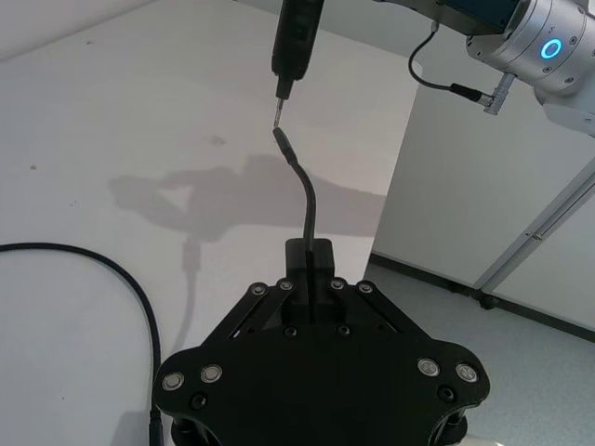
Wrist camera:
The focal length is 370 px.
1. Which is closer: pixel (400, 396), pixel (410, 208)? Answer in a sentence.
Between pixel (400, 396) and pixel (410, 208), the one that comes first in depth is pixel (400, 396).
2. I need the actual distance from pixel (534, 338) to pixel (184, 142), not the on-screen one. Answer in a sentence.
The Euclidean distance from pixel (534, 338) to pixel (184, 142) measures 47.0 inches.
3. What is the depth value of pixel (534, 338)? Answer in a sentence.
Relative to the camera, pixel (534, 338) sits at a depth of 44.4 inches.
